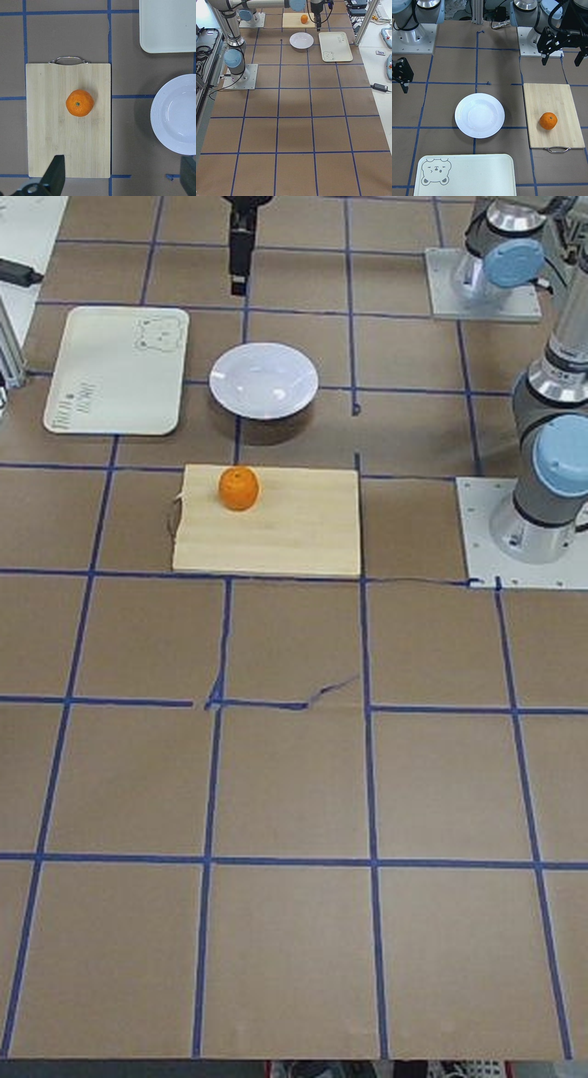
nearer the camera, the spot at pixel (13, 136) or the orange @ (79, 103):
The orange @ (79, 103)
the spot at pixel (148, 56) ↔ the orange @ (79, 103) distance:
0.239 metres
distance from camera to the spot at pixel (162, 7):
0.522 metres
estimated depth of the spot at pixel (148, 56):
0.536 metres
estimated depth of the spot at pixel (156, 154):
0.557 metres
